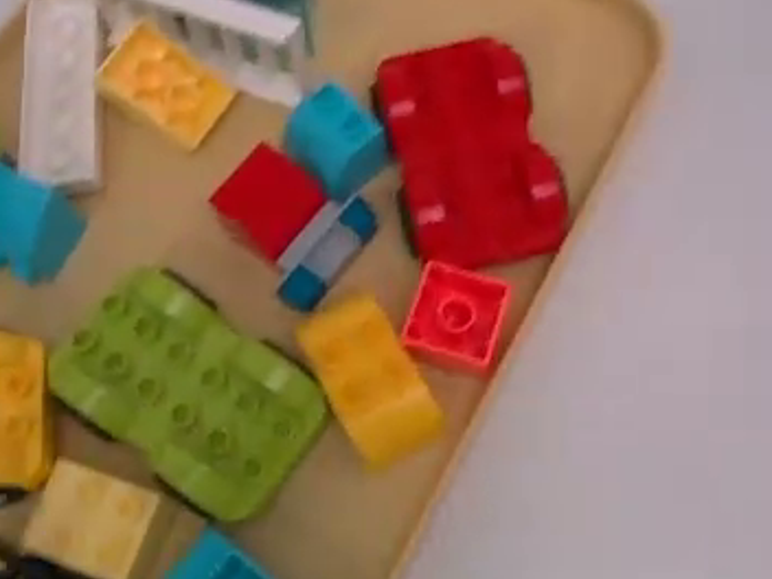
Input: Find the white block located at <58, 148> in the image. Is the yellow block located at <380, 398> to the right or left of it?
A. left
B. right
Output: B
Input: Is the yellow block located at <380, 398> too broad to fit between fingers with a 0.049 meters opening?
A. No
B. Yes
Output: A
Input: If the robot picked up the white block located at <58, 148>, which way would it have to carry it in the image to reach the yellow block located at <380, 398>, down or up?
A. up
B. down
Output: B
